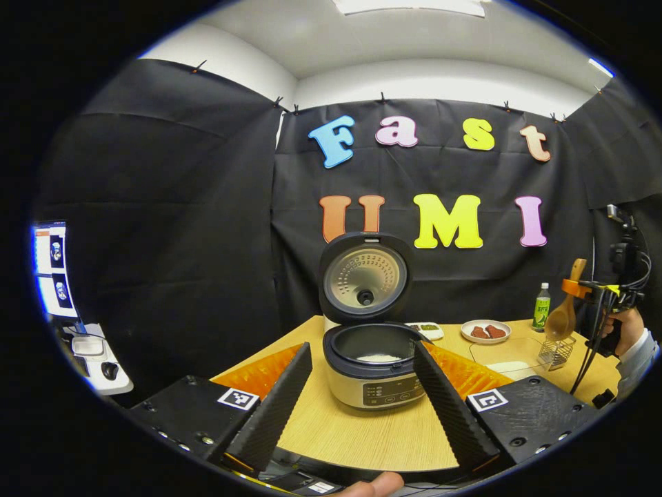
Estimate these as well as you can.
Relative to the camera, the surface at 233,362 sits at a depth of 880 mm.
The direct distance between the surface at 233,362 and the surface at 315,242 works out to 807 mm.
The distance from the camera to the surface at 252,351 exceeds that to the surface at 545,303 by 501 mm.
By my estimate, the surface at 256,123 is 996 mm from the camera.
The surface at 315,242 has a depth from the camera of 1056 mm.
The distance from the camera to the surface at 447,121 is 923 mm.
